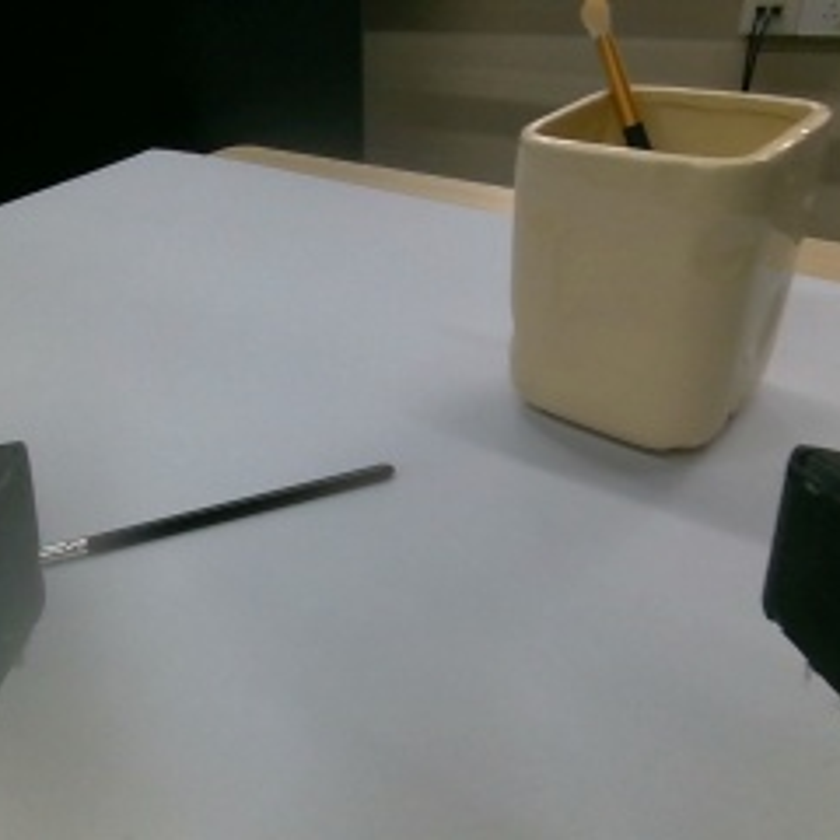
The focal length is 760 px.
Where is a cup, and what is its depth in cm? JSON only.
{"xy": [656, 232], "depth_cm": 23.4}
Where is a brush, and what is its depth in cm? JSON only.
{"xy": [607, 47], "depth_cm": 28.4}
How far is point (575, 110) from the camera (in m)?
0.277
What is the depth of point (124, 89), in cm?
102.8
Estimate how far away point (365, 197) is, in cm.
54.2
